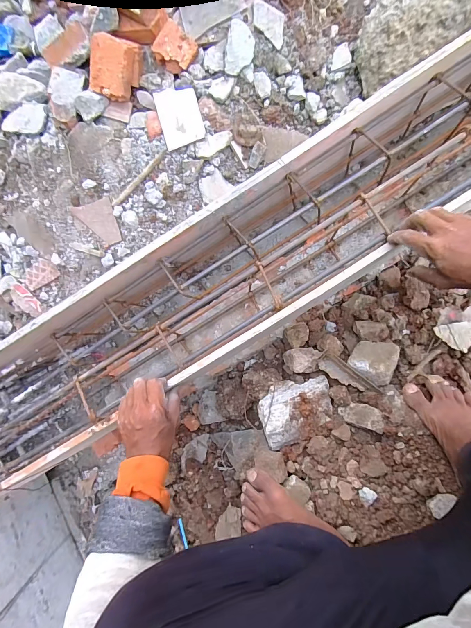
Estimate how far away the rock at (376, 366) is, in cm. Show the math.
Endpoints: (347, 363), (397, 363)
True size ≈ 9.8 cm
Size in the image = 397 − 347 = 50 px
Focal length ≈ 300 px
Distance = focal length × true size / size in the image = 300 × 9.8 / 50 = 58.8 cm
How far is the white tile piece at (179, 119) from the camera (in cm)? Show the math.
Endpoints: (168, 88), (185, 146)
True size ≈ 14.1 cm
Size in the image = √((185 − 168)² + (146 − 88)²) = 60 px
Distance = focal length × true size / size in the image = 300 × 14.1 / 60 = 70.5 cm
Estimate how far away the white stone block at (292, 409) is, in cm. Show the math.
Endpoints: (260, 421), (330, 398)
True size ≈ 14.2 cm
Size in the image = √((330 − 260)² + (421 − 398)²) = 74 px
Distance = focal length × true size / size in the image = 300 × 14.2 / 74 = 57.6 cm
